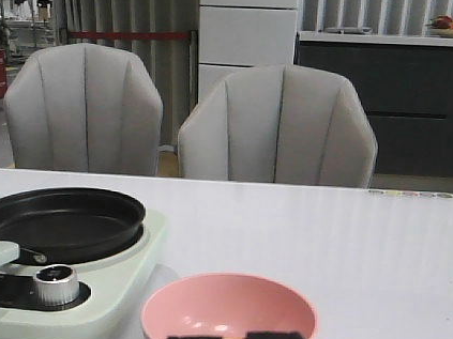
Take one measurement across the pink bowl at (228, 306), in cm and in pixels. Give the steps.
Physical size ≈ 12.9 cm
Edge pixels: (141, 319), (315, 319)
Size in pixels = 315 - 141 = 174 px
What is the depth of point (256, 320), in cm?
43.6
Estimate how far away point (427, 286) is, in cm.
57.8
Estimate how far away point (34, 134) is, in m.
1.69
